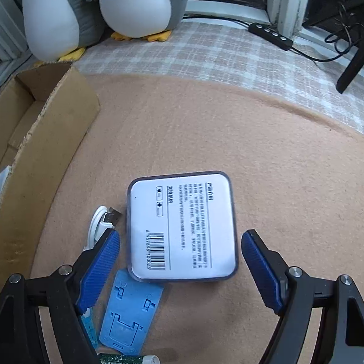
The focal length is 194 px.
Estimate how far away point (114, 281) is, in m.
0.126
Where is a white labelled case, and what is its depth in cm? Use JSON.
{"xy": [182, 226], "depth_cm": 11.6}
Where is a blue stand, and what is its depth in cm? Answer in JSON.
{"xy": [132, 316], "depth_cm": 11.7}
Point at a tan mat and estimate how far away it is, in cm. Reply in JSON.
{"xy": [288, 167], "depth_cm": 14.3}
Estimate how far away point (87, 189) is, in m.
0.161
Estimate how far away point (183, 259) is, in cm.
11.0
